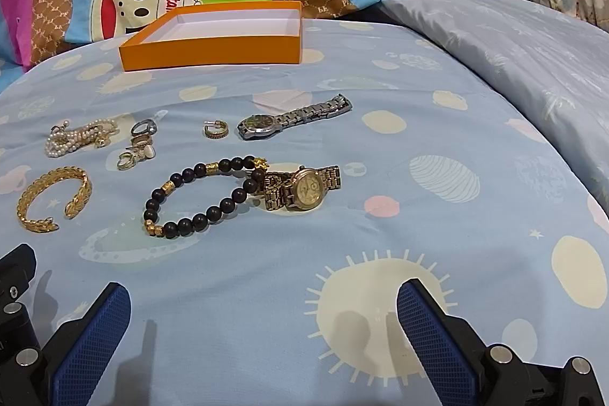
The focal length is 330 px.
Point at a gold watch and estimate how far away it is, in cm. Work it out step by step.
Position in the image: (302, 190)
Edges: (301, 166), (301, 210)
Span in the image = 210 - 166 = 44 px
Real span ≈ 2.3 cm
Depth = focal length * real span / span in the image = 330 * 2.3 / 44 = 17.2 cm
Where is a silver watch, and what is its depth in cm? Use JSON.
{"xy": [257, 125], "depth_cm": 23.2}
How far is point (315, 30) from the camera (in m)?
0.417
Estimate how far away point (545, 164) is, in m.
0.193
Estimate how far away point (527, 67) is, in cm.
26.6
